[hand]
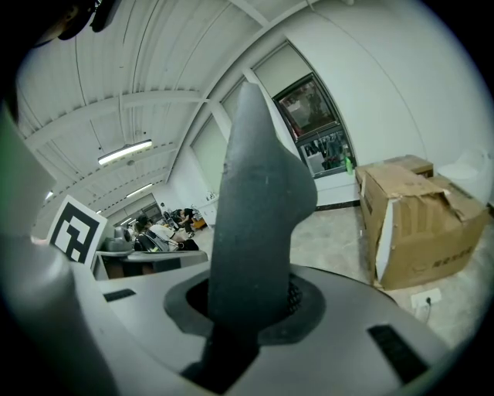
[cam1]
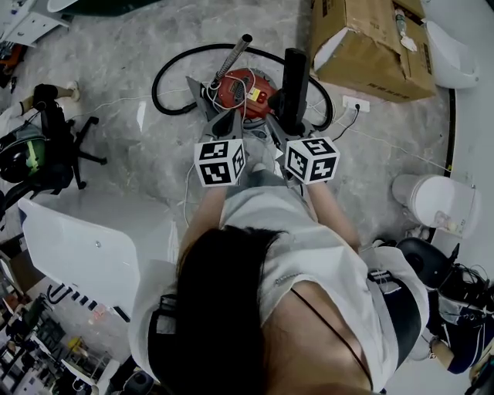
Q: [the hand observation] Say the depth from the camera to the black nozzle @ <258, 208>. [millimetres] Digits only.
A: 60
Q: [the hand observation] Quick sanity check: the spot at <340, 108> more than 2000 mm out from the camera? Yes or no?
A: No.
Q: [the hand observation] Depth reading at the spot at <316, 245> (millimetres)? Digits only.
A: 1088
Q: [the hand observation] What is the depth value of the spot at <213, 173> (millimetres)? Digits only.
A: 3046
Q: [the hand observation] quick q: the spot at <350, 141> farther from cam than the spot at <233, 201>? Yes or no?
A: Yes.
